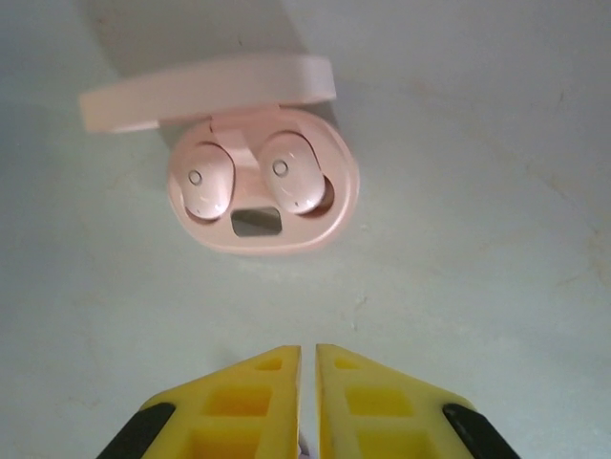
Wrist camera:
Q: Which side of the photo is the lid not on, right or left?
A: right
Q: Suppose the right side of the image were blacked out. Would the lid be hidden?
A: no
